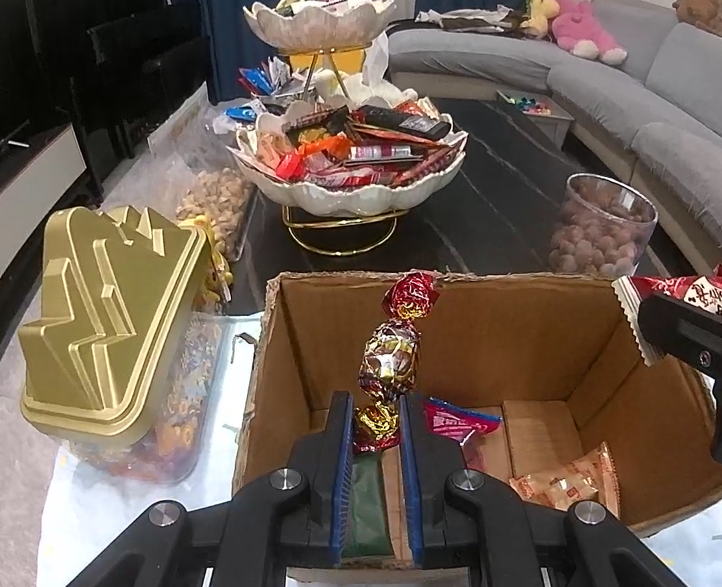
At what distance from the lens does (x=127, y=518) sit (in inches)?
9.68

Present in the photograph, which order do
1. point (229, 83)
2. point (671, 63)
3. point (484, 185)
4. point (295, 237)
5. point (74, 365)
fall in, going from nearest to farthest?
point (74, 365) → point (295, 237) → point (484, 185) → point (671, 63) → point (229, 83)

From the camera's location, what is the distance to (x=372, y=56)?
25.31 inches

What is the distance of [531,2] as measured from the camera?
1.78m

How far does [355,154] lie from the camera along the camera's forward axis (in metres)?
0.41

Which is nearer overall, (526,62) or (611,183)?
(611,183)

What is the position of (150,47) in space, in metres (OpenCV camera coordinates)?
(-1.017, -1.184, 1.451)

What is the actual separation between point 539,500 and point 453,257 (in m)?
0.30

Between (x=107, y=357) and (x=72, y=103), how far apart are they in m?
1.56

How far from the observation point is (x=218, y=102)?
223.4cm

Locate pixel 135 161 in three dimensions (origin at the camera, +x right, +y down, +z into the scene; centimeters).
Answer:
(-113.4, -66.3, 169.5)

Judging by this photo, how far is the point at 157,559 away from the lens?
0.165 feet

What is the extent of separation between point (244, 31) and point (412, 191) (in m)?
2.28

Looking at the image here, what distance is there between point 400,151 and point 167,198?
26.2cm

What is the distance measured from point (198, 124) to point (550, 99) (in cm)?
168.3

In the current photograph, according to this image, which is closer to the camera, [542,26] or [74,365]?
[74,365]

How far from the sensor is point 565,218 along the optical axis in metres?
0.34

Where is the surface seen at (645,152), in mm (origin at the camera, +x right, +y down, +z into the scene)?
(874, -444, 947)

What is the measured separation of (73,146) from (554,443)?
1702mm

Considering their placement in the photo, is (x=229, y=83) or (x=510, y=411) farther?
(x=229, y=83)

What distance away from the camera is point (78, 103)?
1.16 metres

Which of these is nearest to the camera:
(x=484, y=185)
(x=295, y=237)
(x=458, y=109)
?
(x=295, y=237)

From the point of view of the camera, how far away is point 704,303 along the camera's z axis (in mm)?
103
